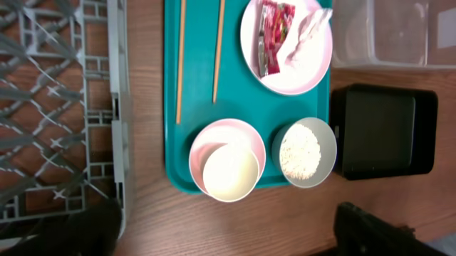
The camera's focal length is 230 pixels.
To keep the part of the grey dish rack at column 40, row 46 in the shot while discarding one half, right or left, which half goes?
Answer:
Right
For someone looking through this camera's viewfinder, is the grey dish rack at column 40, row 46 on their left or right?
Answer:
Left
